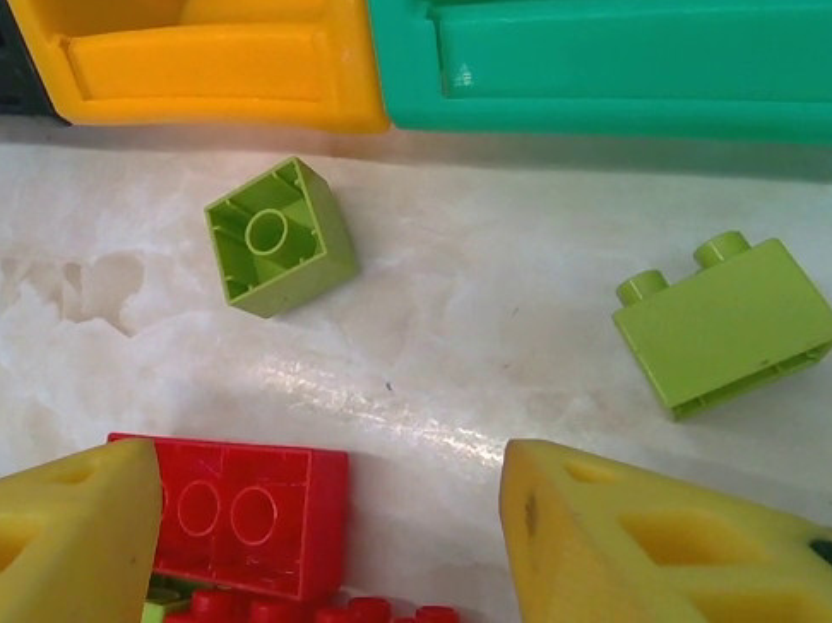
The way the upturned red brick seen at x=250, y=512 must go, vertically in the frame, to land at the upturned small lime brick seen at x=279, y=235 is up.
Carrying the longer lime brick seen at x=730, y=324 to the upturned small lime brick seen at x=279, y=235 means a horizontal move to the left in the frame.
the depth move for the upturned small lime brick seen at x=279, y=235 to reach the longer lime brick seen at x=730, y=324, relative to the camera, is closer
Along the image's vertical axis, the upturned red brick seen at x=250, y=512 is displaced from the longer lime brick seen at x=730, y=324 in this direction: down.
